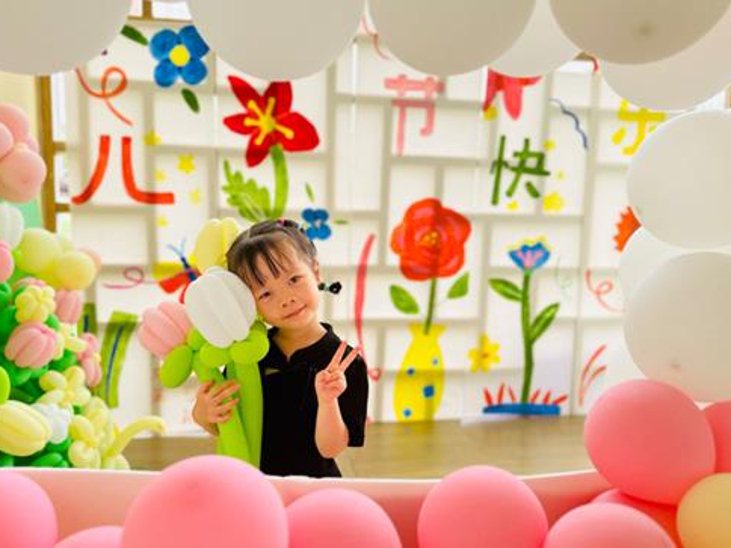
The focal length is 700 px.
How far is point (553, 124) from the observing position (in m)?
3.52

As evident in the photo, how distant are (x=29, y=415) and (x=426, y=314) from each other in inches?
83.7

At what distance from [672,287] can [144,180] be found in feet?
9.15

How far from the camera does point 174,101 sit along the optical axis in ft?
10.5

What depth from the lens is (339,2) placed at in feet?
2.61

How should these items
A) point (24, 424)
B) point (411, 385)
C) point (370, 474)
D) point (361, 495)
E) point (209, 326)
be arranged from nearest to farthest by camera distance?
point (361, 495) < point (209, 326) < point (24, 424) < point (370, 474) < point (411, 385)

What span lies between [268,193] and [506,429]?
5.54 feet

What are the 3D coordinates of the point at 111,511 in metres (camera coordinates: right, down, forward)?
(-0.33, 0.30, 0.90)

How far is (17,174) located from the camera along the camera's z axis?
216 centimetres

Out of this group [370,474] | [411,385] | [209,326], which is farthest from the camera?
[411,385]

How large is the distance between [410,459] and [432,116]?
5.39 feet

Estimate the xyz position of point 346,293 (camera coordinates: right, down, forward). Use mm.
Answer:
(-94, 98, 3477)

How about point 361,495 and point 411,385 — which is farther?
point 411,385

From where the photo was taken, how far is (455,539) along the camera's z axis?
781mm

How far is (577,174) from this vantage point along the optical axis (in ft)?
11.8

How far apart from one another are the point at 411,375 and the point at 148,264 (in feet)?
4.63

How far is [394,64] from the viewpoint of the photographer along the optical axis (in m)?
3.34

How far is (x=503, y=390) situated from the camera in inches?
145

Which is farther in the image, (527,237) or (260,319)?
(527,237)

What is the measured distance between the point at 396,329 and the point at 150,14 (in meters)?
1.88

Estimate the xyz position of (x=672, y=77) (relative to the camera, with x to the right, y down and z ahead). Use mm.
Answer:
(419, -268, 946)
